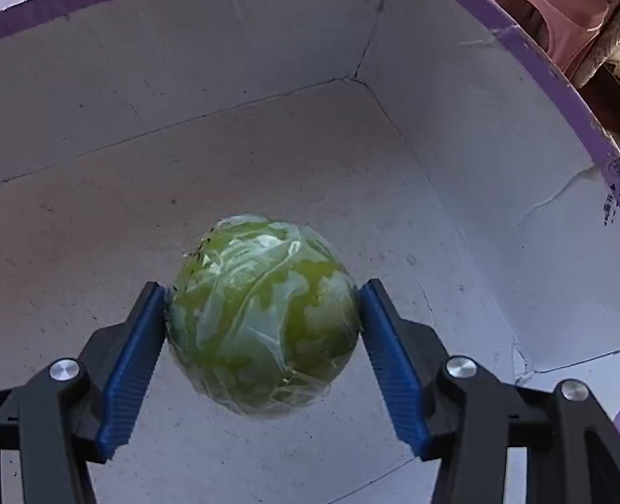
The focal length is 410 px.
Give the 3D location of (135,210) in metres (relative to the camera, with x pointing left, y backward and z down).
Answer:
(0.099, -0.215, -0.022)

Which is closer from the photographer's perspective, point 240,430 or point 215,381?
point 215,381

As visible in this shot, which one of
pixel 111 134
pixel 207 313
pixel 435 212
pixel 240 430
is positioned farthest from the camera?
pixel 435 212

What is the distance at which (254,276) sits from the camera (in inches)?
3.92

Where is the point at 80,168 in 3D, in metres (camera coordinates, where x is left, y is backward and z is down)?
(0.140, -0.217, -0.048)

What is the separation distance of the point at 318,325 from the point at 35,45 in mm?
170

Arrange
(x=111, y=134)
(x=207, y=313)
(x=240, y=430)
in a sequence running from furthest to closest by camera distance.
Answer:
(x=111, y=134)
(x=240, y=430)
(x=207, y=313)

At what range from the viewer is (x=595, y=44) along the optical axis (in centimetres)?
95.6

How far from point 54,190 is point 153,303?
158mm

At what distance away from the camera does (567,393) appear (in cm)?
7.3

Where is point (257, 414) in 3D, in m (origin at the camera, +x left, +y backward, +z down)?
(0.013, -0.105, 0.045)

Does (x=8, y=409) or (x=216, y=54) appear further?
(x=216, y=54)

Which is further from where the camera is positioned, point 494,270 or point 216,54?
point 494,270

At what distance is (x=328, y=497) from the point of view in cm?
18.4

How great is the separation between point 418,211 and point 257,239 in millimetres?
159

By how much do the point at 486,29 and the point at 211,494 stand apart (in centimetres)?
26.9

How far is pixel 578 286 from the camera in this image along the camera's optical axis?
17.7 centimetres

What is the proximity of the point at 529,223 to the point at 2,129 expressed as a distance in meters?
0.29

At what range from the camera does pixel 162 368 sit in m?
0.19

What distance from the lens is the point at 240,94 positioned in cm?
24.1

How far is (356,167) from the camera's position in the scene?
24.8cm

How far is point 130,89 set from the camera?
19.3cm

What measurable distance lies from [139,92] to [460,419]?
21.5cm
